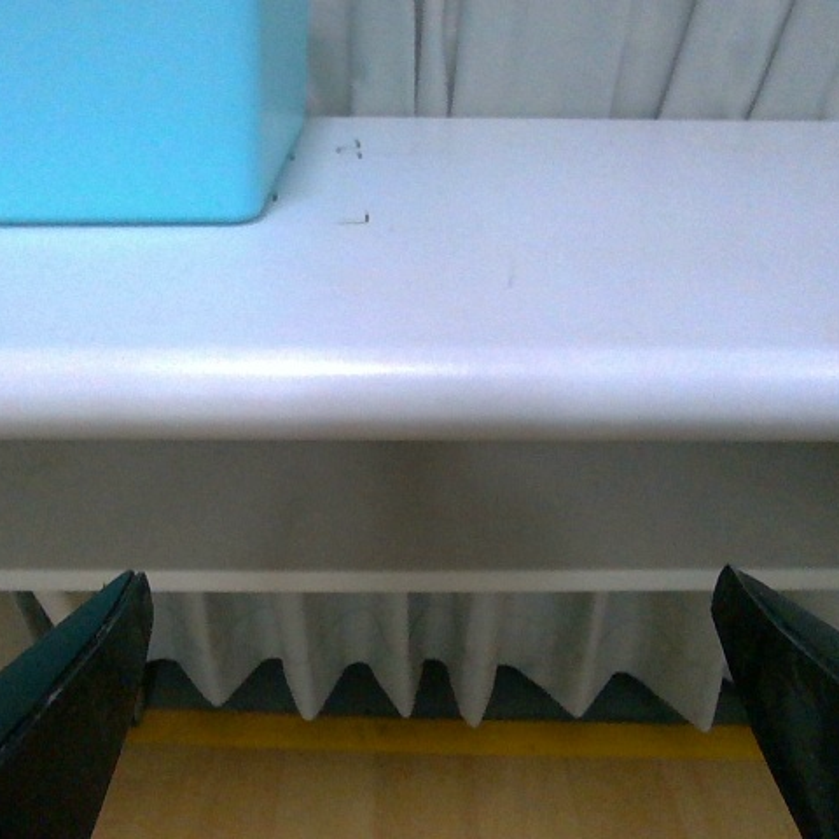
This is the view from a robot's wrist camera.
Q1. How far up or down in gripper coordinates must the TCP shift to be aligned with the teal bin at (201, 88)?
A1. Go 0.049 m up.

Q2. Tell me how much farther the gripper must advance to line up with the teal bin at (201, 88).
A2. I'd say 0.235 m.

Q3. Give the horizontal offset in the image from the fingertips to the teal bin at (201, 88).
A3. About 0.072 m left, I think.

